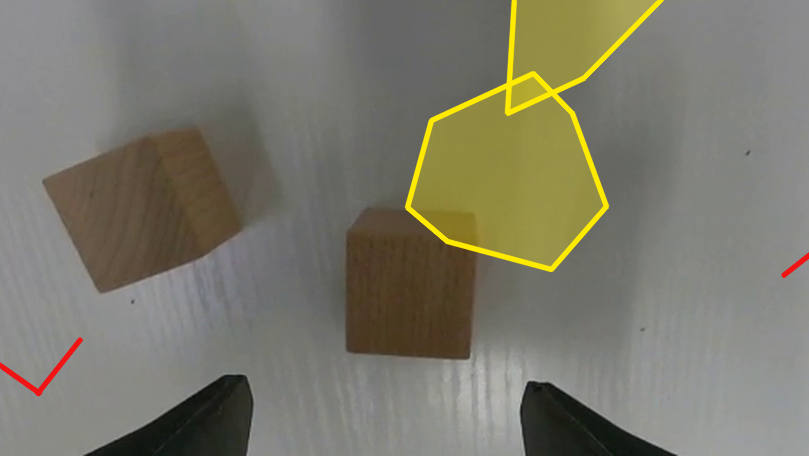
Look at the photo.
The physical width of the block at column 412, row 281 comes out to 29 mm.
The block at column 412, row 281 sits 145 mm from the camera.
